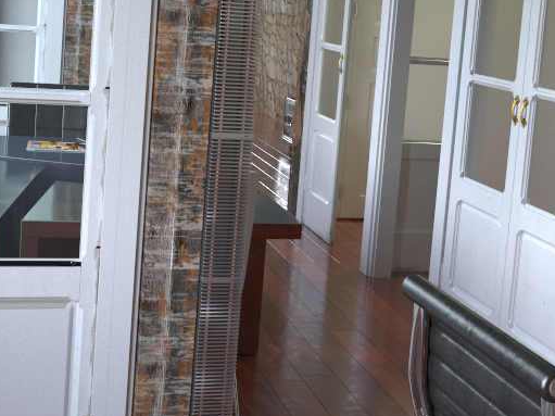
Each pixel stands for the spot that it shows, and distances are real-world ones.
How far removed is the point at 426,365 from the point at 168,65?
1154 mm

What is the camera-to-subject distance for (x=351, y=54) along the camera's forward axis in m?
6.25

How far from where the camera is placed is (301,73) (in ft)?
21.0

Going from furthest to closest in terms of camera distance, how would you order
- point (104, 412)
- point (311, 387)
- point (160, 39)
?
point (311, 387)
point (104, 412)
point (160, 39)

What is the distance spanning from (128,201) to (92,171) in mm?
125

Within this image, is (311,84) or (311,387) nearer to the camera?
(311,387)

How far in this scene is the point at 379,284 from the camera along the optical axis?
5157 mm

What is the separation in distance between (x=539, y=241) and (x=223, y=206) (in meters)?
1.60

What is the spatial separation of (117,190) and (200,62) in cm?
40

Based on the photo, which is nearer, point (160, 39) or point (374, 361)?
point (160, 39)

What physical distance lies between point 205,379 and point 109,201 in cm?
56

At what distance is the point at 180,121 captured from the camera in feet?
8.29

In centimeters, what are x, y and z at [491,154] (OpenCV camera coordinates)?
(88, -22, 405)

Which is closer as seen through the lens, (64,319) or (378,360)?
(64,319)

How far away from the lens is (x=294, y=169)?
257 inches

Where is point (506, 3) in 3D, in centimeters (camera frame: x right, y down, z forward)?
(93, -83, 391)

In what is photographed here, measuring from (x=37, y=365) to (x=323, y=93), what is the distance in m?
3.69

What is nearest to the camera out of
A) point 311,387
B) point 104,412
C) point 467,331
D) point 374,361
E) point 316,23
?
point 467,331

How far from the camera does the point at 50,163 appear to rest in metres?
2.49

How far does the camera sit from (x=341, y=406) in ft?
11.9

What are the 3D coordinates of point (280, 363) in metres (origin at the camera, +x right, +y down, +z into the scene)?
(0.01, 0.61, 3.98)

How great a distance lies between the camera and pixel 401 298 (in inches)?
195

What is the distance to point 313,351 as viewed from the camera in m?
4.14
